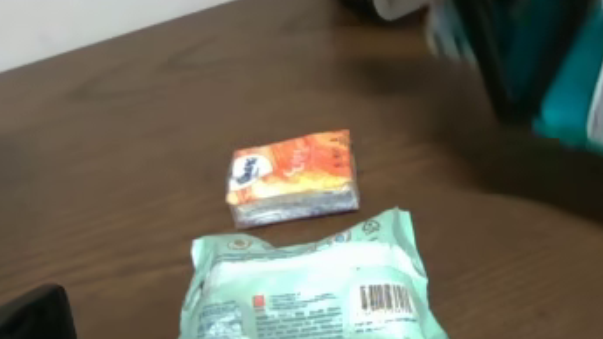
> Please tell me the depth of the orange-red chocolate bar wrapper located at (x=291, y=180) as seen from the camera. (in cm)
It's about 32.2 cm away.
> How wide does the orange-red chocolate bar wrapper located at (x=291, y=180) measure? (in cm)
Looks like 4.6 cm.
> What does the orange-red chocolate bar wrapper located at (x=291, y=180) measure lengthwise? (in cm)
close to 7.4 cm
